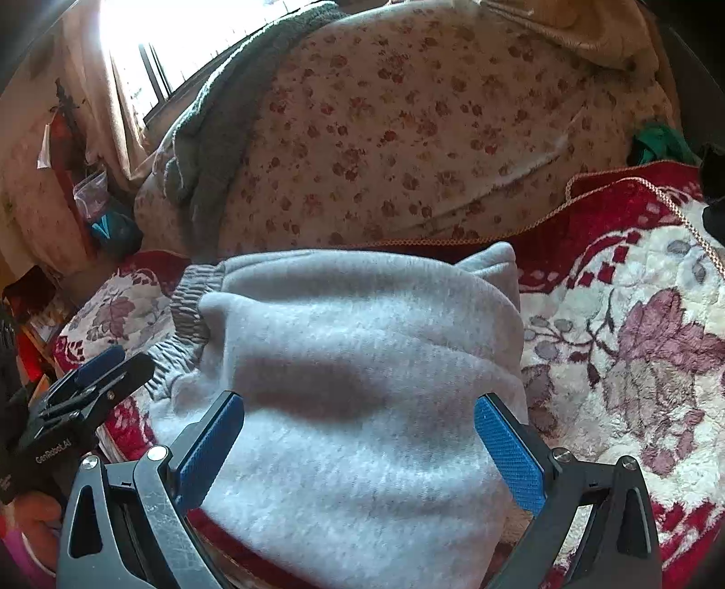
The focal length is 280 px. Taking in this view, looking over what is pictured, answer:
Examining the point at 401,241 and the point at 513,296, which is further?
the point at 401,241

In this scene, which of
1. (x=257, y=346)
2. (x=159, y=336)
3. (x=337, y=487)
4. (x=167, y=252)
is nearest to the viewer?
(x=337, y=487)

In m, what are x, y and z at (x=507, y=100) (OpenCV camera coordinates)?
(0.261, -0.356, 0.367)

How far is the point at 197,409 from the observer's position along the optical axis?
0.162 metres

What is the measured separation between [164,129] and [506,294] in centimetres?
140.9

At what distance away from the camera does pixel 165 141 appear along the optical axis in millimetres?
635

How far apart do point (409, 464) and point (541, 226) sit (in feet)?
1.344

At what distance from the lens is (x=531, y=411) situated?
0.188m

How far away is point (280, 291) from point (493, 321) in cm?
14.4

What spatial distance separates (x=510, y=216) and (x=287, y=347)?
1.344 ft

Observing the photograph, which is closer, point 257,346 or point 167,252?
point 257,346

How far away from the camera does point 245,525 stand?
8.8cm

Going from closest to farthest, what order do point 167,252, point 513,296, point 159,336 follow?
point 513,296 → point 159,336 → point 167,252

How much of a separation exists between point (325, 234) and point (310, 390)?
420 millimetres

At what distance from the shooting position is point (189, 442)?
0.068 m

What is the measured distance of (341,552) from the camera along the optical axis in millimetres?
79

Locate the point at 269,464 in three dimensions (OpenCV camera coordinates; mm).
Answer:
(-47, 85, 117)

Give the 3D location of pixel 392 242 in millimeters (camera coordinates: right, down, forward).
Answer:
(52, -91, 485)

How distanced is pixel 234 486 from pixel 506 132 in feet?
1.877

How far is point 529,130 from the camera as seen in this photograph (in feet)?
1.193

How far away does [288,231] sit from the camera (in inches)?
21.84

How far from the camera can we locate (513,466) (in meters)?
0.070

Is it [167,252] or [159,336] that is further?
[167,252]
